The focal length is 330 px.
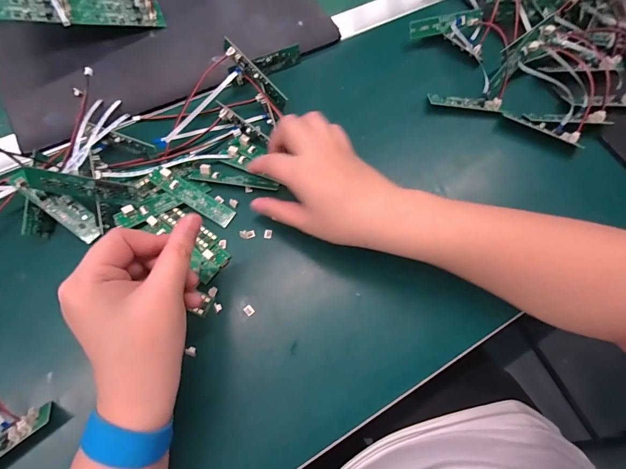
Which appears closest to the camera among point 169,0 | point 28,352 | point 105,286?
point 105,286

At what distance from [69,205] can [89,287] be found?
15.4 cm

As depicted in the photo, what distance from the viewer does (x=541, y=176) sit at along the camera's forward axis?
0.345 m

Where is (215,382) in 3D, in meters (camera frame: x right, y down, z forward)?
(-0.076, 0.115, 0.259)

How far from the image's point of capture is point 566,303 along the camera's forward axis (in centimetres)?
24.9

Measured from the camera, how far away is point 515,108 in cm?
38.9

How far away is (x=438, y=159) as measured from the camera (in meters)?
0.338

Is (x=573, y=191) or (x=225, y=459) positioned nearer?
(x=225, y=459)

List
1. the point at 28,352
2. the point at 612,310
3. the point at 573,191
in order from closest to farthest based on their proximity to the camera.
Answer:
the point at 612,310
the point at 28,352
the point at 573,191

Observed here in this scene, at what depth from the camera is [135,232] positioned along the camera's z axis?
0.678ft

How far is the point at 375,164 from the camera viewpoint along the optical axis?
33.6 centimetres

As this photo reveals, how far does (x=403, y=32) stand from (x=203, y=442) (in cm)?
46.9

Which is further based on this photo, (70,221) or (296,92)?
(296,92)

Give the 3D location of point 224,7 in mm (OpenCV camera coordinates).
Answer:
(-109, -279, 412)

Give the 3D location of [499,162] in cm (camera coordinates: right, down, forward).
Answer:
(19.1, -7.3, 34.2)

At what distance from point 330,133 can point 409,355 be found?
0.190 metres

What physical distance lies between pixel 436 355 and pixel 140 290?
0.224 m

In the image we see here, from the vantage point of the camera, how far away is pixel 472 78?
38.1 centimetres

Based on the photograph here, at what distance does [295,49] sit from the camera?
0.367 m

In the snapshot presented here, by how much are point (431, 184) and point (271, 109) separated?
0.174m

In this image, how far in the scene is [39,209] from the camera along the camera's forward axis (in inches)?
11.26

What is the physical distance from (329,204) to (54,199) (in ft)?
0.784

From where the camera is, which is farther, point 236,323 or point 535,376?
point 535,376
